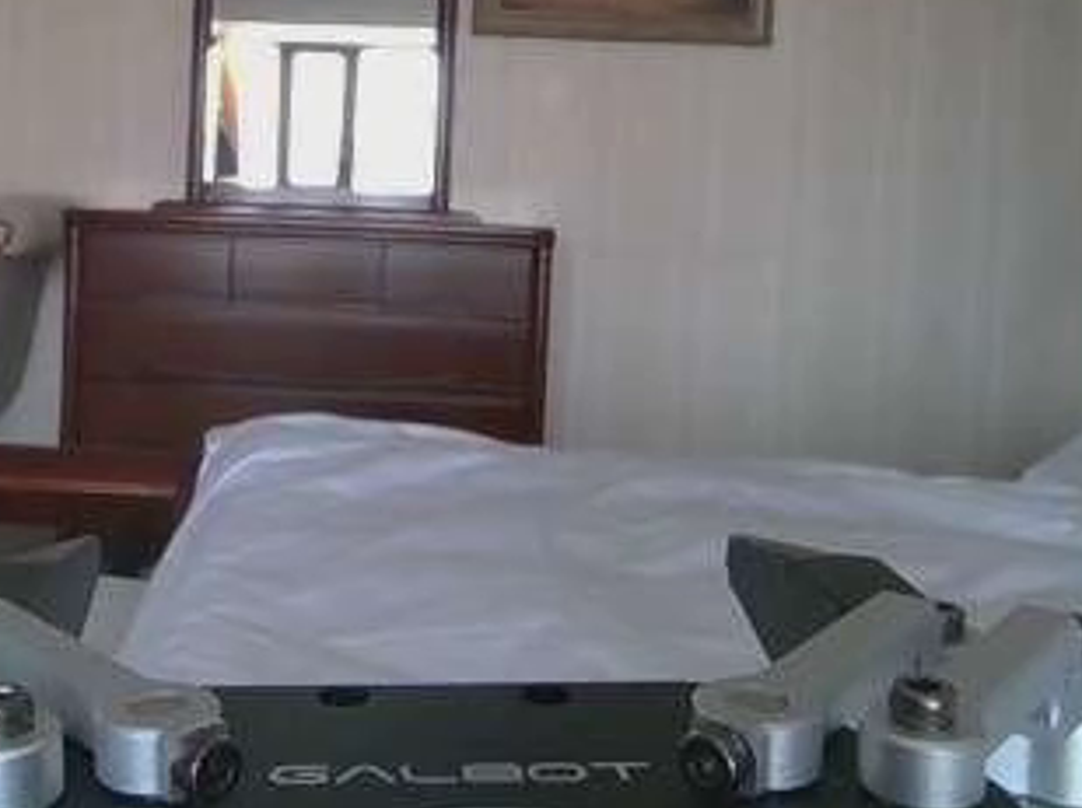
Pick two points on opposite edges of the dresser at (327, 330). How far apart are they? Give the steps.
True span ≈ 113.5 cm
Opposite edges: (69, 324), (545, 336)
Span in pixels = √((545 − 69)² + (336 − 324)²) = 476 px
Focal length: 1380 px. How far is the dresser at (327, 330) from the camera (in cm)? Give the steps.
Distance = focal length × true span ÷ span in pixels = 1380 × 113.5 ÷ 476 = 329.1 cm
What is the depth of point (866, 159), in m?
3.73
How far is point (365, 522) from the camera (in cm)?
129.7
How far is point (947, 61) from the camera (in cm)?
371.0
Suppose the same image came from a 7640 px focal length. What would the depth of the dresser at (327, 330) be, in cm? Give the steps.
Distance = focal length × true span ÷ span in pixels = 7640 × 113.5 ÷ 476 = 1821.7 cm
